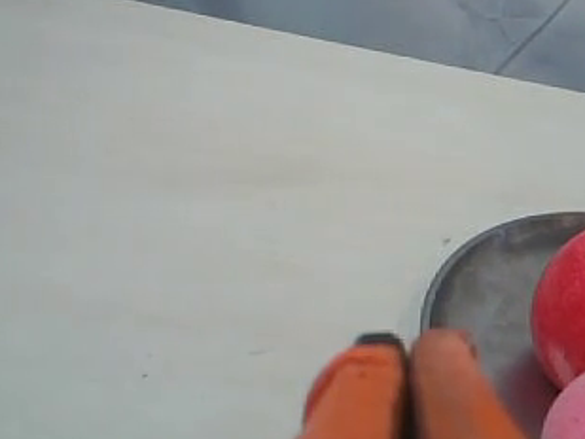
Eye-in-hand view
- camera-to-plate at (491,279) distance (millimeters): 453
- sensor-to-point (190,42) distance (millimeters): 643
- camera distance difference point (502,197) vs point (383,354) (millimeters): 431
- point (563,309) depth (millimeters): 379
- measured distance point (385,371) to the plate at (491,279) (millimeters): 361
